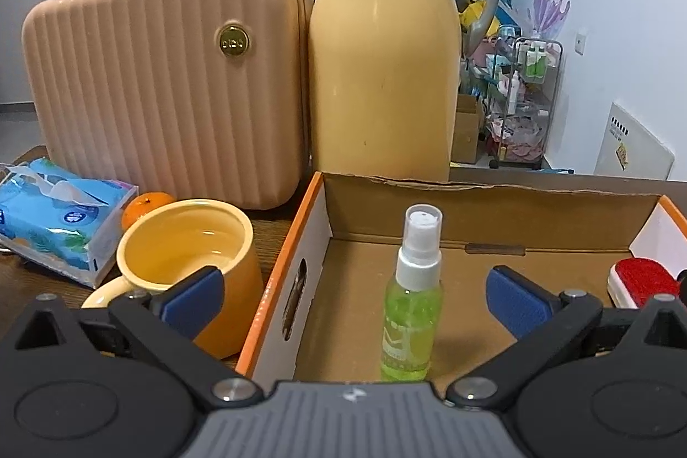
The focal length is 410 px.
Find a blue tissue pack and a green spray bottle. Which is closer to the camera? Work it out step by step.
Blue tissue pack: pixel (60, 220), depth: about 28.0 cm
Green spray bottle: pixel (413, 313), depth: about 20.5 cm
Depths: 20.5 < 28.0
Closer: green spray bottle
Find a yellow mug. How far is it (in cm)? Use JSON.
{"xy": [193, 253], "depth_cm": 29.2}
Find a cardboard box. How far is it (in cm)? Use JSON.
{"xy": [490, 195], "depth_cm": 33.6}
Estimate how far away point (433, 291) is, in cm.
20.1
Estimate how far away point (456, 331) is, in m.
0.280
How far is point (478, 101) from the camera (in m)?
2.234
